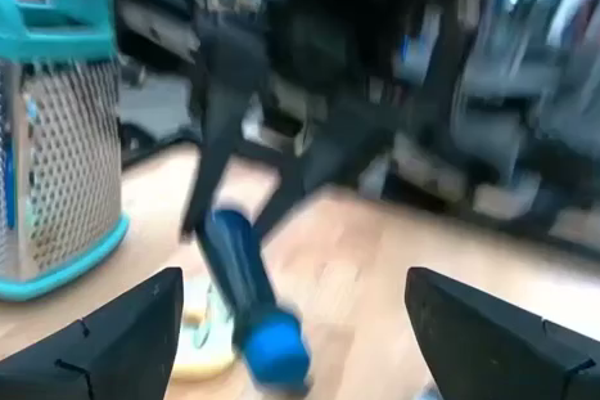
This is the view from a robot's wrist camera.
How far forward must the end effector still travel before its fingertips draw level with the metal grater at <27, 113>? Roughly is fine.
17cm more.
How far should you strafe to line up with the metal grater at <27, 113>? Roughly is fine.
Looks like 16cm to the left.
Measure how far the metal grater at <27, 113> sits above or below the gripper's centerline in the wrist view. Roughly is fine.
Target offset 2cm up.
